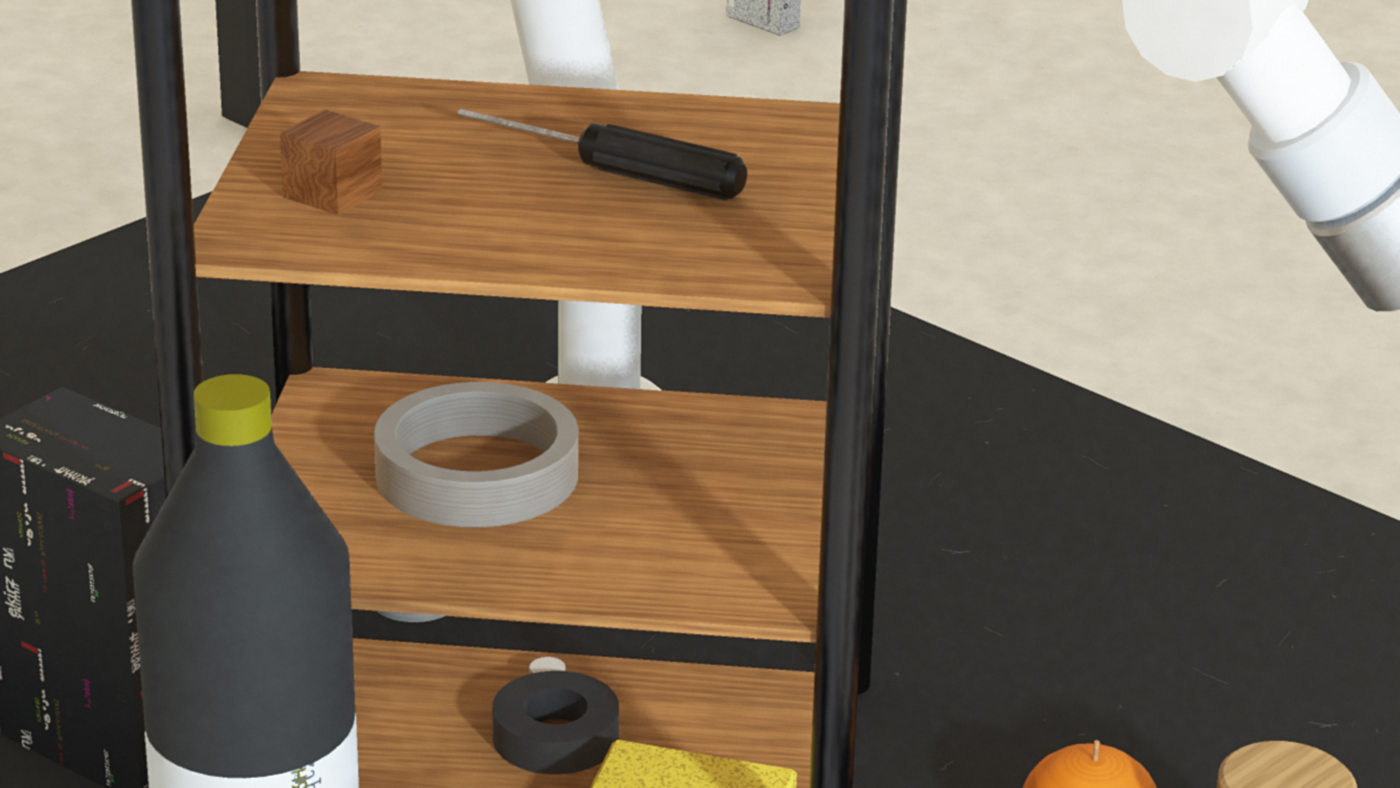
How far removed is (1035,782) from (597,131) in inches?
14.52

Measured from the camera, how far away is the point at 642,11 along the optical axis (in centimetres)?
495.9

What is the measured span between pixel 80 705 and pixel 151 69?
392 mm

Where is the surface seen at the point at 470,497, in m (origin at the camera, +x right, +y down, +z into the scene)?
(-0.105, 0.047, 1.466)

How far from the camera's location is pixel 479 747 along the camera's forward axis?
159.7 cm

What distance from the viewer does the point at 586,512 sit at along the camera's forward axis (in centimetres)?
148.7

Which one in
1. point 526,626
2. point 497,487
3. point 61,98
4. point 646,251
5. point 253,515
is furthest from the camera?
point 61,98

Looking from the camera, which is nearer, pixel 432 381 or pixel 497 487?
pixel 497 487

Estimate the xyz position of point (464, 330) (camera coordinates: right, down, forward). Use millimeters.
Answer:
(-147, -40, 1999)

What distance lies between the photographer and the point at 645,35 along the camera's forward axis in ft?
15.992

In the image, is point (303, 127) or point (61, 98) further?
point (61, 98)

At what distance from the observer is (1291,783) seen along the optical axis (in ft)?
4.682

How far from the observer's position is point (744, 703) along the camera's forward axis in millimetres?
1636

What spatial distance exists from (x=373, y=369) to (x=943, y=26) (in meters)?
3.081

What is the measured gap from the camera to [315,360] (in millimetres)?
1961

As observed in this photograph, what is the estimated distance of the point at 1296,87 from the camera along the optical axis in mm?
1414

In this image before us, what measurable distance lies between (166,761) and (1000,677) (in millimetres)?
512
